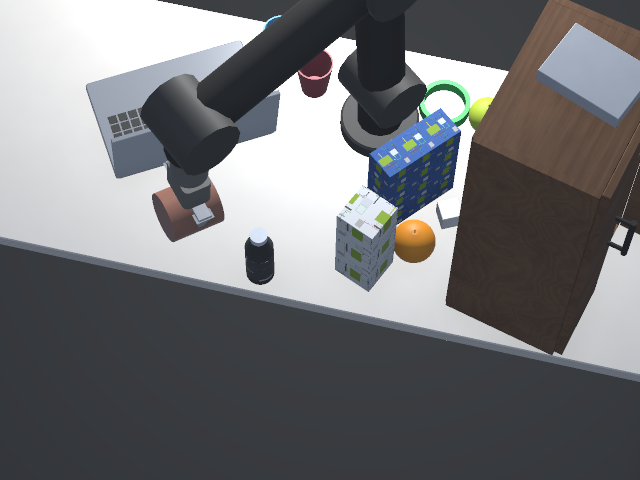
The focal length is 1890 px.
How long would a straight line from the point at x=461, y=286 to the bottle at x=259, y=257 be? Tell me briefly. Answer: approx 0.3 meters
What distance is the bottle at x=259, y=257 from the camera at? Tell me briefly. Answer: Approximately 3.2 meters.
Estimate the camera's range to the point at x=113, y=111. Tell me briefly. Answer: Depth: 3.5 meters.
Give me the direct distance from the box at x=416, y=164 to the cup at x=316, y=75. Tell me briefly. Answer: Around 0.4 meters, point to point.
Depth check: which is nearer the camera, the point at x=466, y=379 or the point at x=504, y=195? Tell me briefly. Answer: The point at x=504, y=195, it seems.
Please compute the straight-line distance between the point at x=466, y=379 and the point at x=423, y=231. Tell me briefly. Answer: About 0.8 meters.
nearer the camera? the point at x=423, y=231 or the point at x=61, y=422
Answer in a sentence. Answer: The point at x=423, y=231 is in front.
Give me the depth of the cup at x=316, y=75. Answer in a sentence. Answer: Its depth is about 3.5 meters.
